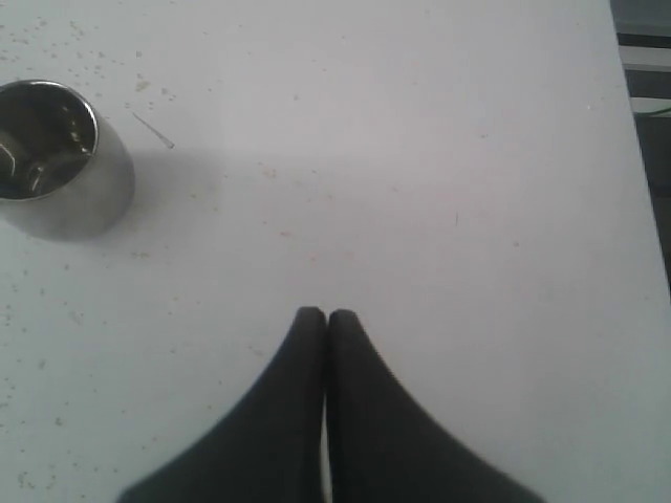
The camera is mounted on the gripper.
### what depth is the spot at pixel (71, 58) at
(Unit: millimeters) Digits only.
385

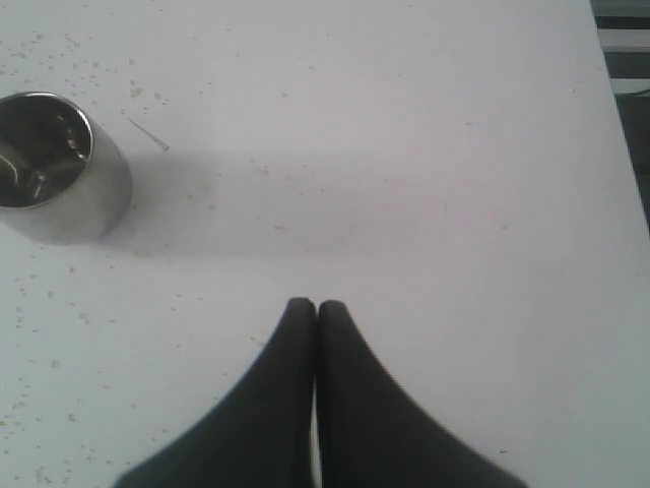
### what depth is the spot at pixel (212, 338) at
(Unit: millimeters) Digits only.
323

